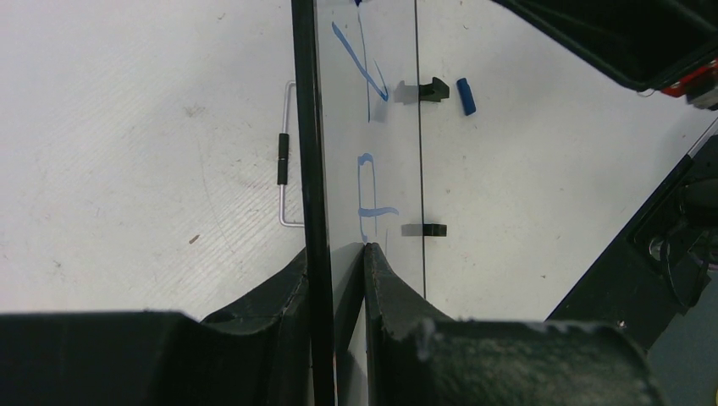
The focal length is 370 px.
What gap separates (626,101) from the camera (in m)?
0.455

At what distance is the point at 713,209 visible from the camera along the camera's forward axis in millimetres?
419

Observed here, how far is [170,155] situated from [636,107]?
55.2cm

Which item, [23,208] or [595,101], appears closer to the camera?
[23,208]

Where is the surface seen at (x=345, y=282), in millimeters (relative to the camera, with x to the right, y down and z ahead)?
(-4, 24, 118)

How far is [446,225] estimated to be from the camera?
1.290ft

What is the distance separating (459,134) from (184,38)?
30.9 cm

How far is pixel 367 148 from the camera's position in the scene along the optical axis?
16.0 cm

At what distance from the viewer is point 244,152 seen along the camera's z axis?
37.6cm

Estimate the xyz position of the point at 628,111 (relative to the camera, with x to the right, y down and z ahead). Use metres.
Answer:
(0.342, -0.121, 0.455)

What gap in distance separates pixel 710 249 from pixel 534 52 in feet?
1.111

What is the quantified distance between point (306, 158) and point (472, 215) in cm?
35.1

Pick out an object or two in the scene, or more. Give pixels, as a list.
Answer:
- wire stand (286,161)

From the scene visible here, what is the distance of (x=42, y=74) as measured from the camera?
34.6cm

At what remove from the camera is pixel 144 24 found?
0.362 meters

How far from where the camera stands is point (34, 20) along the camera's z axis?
34.6 centimetres

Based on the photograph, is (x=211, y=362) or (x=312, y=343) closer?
(x=211, y=362)

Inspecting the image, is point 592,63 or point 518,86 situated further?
point 518,86
